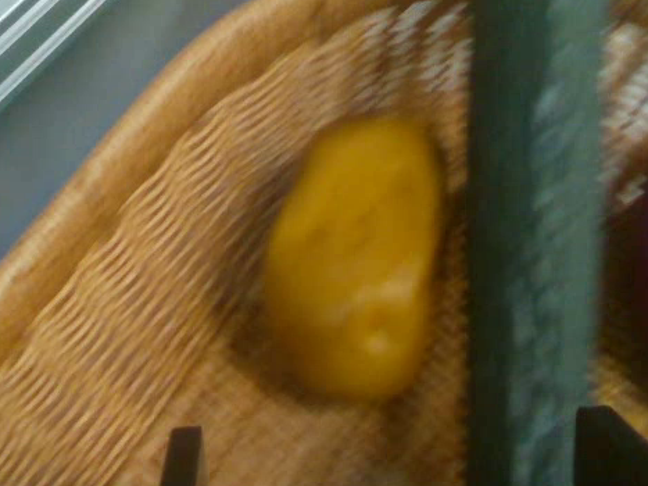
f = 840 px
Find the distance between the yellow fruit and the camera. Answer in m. About 0.239 m from the camera.
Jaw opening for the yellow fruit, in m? Best guess: 0.050 m.
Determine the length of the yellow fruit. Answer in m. Roughly 0.089 m.
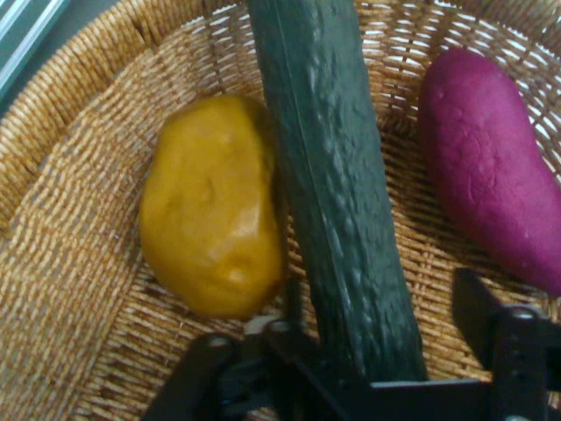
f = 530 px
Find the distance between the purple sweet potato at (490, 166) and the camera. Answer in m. About 0.208 m from the camera.
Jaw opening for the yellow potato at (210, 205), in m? Best guess: 0.052 m.
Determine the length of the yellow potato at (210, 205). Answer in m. Roughly 0.088 m.
